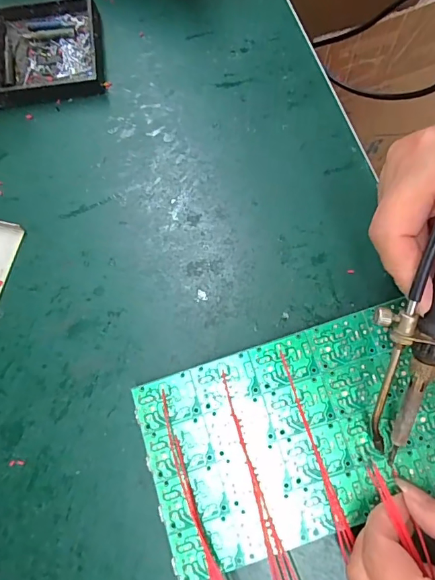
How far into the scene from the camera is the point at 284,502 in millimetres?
239

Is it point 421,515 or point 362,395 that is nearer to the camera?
point 421,515

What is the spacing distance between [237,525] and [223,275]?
14.0 cm

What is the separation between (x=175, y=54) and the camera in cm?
32.3

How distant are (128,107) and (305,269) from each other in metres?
0.176

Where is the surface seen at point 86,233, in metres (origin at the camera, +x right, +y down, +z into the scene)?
(-0.087, -0.039, 0.297)

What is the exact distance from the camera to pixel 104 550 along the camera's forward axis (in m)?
0.258

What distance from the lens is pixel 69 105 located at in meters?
0.320

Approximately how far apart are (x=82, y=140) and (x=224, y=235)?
12.7cm

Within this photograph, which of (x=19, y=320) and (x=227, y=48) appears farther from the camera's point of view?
(x=227, y=48)

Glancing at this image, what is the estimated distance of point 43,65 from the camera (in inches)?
12.71

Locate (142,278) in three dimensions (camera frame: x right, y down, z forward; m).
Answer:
(-0.048, -0.008, 0.287)

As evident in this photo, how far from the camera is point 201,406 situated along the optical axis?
0.831 ft

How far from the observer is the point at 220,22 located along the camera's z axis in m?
0.325

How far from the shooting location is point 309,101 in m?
0.303

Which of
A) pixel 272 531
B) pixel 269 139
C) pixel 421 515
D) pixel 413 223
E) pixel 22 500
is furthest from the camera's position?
pixel 269 139

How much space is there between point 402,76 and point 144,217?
544mm

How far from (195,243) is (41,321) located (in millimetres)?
111

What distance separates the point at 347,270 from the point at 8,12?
318mm

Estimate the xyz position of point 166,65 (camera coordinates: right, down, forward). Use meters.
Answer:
(-0.038, -0.169, 0.321)

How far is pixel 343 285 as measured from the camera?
27.4 cm

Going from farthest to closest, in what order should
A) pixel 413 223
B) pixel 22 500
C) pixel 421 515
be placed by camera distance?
pixel 22 500, pixel 421 515, pixel 413 223

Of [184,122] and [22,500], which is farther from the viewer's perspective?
[184,122]
